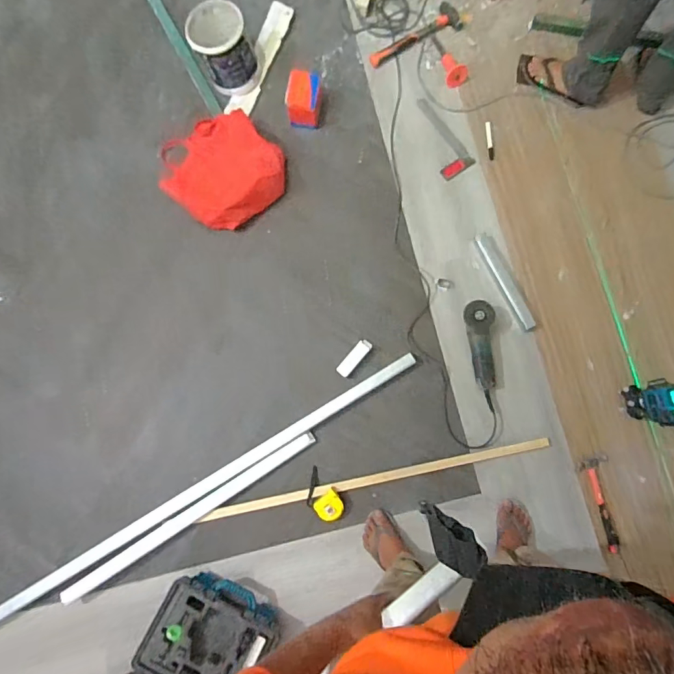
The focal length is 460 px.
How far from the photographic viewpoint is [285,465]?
4.500ft

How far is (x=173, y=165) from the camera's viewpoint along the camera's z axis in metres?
1.550

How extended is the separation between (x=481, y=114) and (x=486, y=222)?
38.5 cm

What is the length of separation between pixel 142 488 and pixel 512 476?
110.2cm

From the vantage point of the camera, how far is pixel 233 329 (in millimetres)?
1481

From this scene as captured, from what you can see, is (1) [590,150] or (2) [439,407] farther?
(1) [590,150]

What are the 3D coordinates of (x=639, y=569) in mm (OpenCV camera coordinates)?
(872, 672, 1214)

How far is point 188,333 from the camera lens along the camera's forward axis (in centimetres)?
147.4

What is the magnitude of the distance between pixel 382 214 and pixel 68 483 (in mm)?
1271

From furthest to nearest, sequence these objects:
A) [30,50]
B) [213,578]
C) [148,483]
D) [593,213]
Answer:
1. [30,50]
2. [593,213]
3. [148,483]
4. [213,578]

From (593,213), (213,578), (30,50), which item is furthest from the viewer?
(30,50)

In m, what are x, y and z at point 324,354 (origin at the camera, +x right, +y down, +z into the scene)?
(-0.038, 0.059, 1.438)

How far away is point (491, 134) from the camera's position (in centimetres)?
155.0

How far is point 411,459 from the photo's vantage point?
1.344m

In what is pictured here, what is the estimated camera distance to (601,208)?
152.1cm

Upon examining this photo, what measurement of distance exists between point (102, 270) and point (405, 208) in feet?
3.257

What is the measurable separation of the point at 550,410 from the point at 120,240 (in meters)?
1.451

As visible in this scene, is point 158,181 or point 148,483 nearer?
point 148,483

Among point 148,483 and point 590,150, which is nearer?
point 148,483

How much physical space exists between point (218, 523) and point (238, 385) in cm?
41.6

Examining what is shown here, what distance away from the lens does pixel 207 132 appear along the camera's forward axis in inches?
61.33

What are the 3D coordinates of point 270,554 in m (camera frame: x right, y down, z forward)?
(-0.196, 0.642, 1.316)

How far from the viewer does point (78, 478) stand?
1380 millimetres
